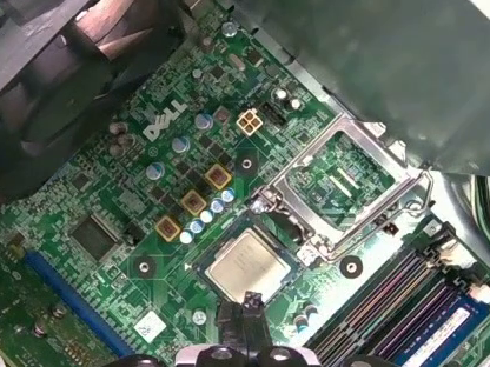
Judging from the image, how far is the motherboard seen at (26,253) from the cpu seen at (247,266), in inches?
About 4.5 inches, straight-line.

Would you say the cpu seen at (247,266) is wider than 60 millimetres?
No

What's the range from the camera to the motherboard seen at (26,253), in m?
0.237 metres from the camera.

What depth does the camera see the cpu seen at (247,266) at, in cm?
Roughly 23.5 centimetres from the viewpoint.

